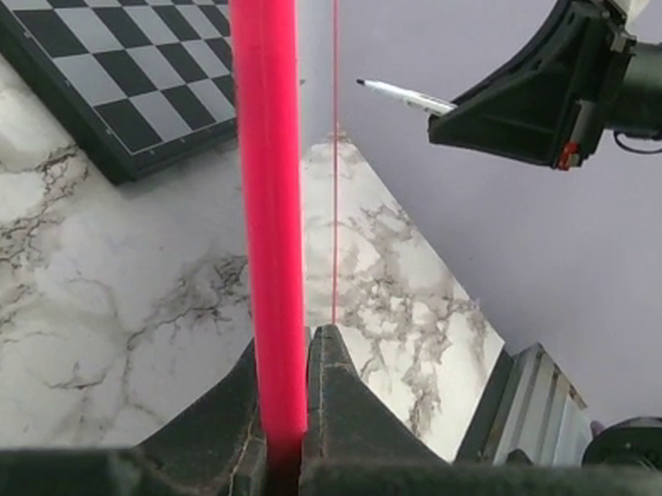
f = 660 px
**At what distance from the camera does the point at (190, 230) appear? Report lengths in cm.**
Estimated at 41.2 centimetres.

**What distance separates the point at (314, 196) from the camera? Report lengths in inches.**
Maybe 22.2 inches.

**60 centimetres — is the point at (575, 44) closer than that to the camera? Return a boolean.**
true

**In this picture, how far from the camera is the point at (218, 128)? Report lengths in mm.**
Its depth is about 469 millimetres.

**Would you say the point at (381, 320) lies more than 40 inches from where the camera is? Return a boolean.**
false

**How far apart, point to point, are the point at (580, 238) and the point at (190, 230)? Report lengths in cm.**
Best guess: 45.2 centimetres.

